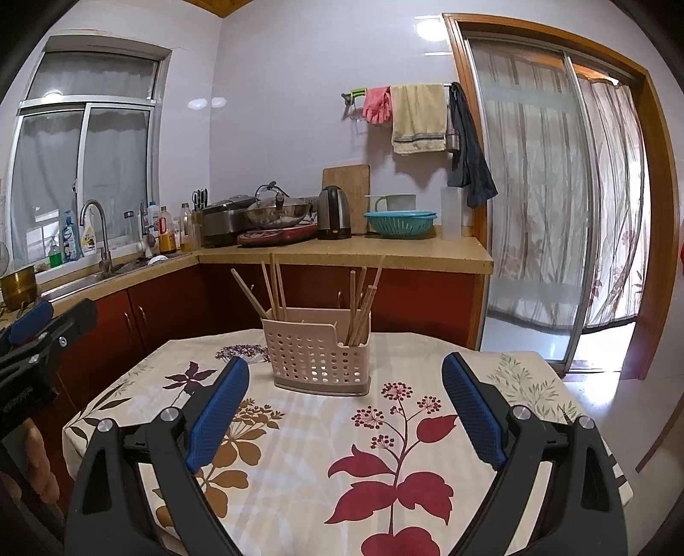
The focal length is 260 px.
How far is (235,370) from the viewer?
4.04 inches

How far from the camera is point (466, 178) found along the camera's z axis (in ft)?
3.176

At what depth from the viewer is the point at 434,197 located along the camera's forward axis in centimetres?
113.6

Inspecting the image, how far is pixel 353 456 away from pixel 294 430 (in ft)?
0.347

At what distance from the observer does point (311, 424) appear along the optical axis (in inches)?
15.00

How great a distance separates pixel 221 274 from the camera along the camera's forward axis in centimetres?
102.1

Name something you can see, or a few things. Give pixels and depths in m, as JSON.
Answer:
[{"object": "floral tablecloth", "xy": [342, 453], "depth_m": 0.324}, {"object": "red cooker", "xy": [279, 235], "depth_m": 1.007}, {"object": "curtained sliding door", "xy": [555, 191], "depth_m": 1.011}, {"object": "beige perforated utensil holder", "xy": [318, 356], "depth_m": 0.434}, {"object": "teal basket", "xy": [399, 222], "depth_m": 0.972}]

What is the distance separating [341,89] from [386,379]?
4.614 feet

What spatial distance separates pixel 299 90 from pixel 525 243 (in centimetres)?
155.1

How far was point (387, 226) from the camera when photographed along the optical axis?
101.5 cm

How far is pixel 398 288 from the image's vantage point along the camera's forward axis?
74.5 cm

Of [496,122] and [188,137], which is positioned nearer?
[496,122]

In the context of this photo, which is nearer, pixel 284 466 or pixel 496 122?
pixel 284 466

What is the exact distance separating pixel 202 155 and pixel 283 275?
1395 mm

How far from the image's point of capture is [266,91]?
1.273 meters

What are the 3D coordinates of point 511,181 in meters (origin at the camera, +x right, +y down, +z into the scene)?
(0.904, -0.576, 1.121)

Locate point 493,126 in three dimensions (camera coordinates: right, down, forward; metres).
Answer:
(0.819, -0.892, 1.070)

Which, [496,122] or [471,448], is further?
[496,122]
